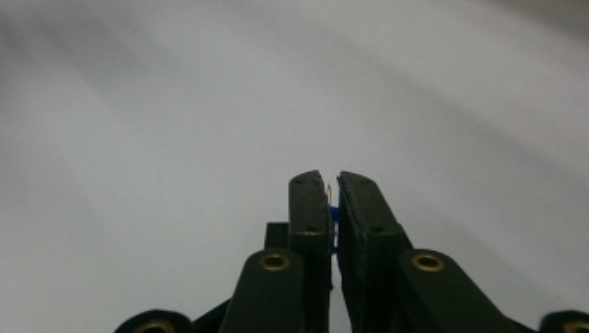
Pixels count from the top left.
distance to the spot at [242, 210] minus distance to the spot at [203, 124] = -3.2 cm
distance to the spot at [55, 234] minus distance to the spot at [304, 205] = 7.2 cm
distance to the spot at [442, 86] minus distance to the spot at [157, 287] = 4.0 cm
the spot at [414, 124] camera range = 16.9 cm
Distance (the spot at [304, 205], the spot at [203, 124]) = 11.3 cm
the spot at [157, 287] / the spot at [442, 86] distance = 15.5 cm
